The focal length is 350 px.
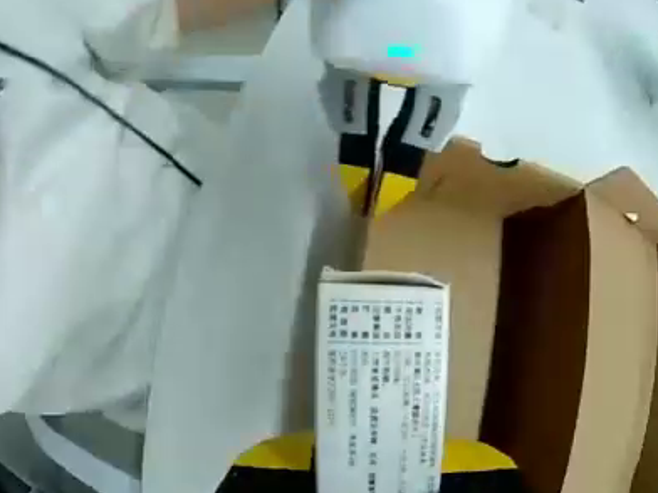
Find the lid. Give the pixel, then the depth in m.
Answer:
[645, 356], 0.206 m

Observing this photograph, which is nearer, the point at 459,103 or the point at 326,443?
the point at 326,443

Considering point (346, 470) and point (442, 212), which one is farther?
point (442, 212)

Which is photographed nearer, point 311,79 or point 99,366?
point 99,366

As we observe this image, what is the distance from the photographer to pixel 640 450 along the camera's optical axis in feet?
0.62

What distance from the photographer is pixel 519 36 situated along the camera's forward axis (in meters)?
0.39

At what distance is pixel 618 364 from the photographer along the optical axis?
0.617 ft

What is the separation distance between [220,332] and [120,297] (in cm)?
8.3

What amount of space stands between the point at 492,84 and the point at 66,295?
455mm

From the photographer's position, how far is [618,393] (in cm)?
18.4

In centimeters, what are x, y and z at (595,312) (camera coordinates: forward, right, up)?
(18.4, 17.7, -4.1)

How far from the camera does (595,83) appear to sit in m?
0.38

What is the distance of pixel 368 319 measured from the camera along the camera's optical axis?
0.07 metres

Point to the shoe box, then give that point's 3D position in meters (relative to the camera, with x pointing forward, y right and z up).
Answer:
(551, 322), at (0.219, 0.163, -0.054)

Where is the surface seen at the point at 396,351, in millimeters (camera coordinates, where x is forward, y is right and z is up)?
(67, 13, -21)

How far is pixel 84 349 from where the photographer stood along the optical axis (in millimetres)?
215

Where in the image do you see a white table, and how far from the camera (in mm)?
[586,52], 404 mm

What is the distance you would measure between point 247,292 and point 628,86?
670mm

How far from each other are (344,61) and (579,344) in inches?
8.56

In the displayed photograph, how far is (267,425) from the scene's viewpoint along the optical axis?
0.24 meters
